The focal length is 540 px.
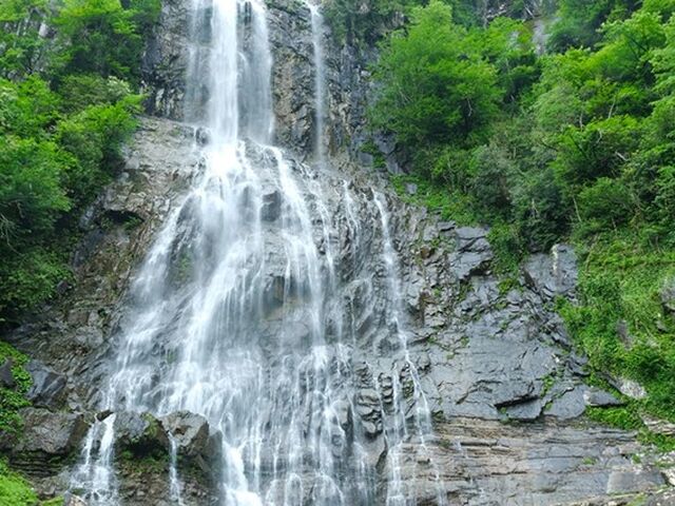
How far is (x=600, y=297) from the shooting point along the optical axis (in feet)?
45.6

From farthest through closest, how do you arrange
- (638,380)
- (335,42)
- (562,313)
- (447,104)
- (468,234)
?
(335,42)
(447,104)
(468,234)
(562,313)
(638,380)

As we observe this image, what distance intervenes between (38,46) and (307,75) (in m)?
11.5

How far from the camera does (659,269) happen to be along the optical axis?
43.0 feet

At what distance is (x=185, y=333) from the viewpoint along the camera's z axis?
1455 cm

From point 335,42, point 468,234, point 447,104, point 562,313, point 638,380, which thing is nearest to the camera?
point 638,380

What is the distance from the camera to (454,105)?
73.2ft

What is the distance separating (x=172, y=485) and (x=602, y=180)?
13.1 m

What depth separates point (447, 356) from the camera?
49.2 feet

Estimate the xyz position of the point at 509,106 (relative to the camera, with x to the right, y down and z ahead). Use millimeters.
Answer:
(7642, -6474, 23859)

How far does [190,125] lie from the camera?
2325 cm

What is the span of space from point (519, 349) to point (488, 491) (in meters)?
4.51

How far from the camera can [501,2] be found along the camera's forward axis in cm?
3412

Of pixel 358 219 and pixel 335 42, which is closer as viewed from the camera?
pixel 358 219

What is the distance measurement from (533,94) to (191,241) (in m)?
15.7

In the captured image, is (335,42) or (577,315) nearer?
(577,315)

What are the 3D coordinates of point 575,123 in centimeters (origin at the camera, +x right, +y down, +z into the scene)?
(749, -407, 1695)

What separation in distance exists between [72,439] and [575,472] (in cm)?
1036

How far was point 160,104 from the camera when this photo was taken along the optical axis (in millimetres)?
23953

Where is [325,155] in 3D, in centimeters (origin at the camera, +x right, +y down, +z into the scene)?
(-54, -436, 2408)

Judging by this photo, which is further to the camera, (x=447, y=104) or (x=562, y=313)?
(x=447, y=104)

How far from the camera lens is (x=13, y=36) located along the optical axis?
1966cm

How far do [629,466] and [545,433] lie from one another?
6.18ft
